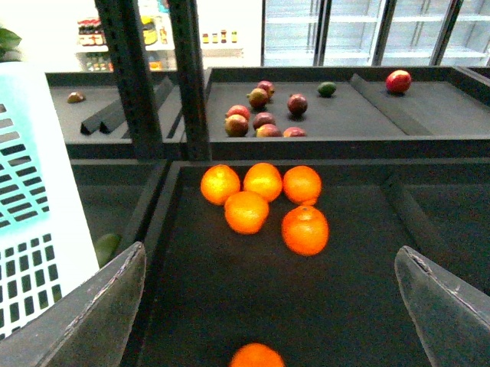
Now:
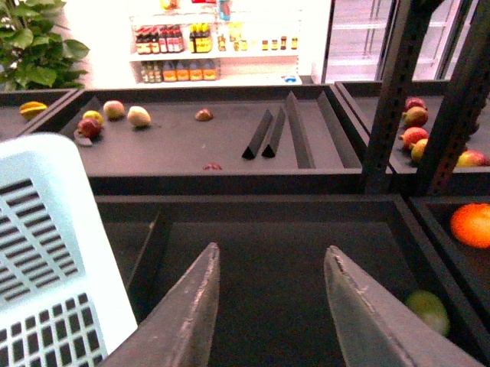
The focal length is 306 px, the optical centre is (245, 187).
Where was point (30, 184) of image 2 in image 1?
[5, 110]
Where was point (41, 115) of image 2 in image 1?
hidden
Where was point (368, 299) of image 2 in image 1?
on the gripper
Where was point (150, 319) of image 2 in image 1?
on the gripper
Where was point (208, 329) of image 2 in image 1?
on the gripper
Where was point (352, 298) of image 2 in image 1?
on the gripper
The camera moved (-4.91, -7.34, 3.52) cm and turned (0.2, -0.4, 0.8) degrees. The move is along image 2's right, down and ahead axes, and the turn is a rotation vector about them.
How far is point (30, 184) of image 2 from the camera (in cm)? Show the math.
Match in image 1: (5, 110)
Lens distortion: small
With the camera's turn undone = (5, 110) rotated by (-0.2, 0.4, -0.8) degrees = (8, 115)
Shift in y = 115 - 184 = -69 px
Pixels from centre = 115 - 187 = -72 px
Depth = (focal length * move down - pixels from centre * move ahead) / shift = (306 * (-7.34) - (-72) * 3.52) / (-69) = (-2246.04 - (-253.44)) / (-69) = -1992.6 / (-69) = 28.9 cm
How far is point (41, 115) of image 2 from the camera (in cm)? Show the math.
Match in image 1: hidden, so can't triangulate
Depth ≈ 119.3 cm
